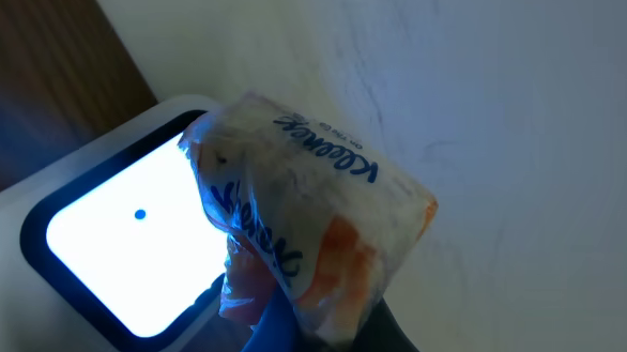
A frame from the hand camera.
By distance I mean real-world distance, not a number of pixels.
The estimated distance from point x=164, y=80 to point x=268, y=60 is 81 mm.
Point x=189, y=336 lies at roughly 148 mm from the camera.
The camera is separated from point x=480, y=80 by 168 mm.
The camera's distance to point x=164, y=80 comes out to 235 mm.
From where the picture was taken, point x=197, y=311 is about 150 mm away.
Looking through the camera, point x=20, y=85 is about 172 mm away.
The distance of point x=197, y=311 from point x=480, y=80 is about 169 mm.
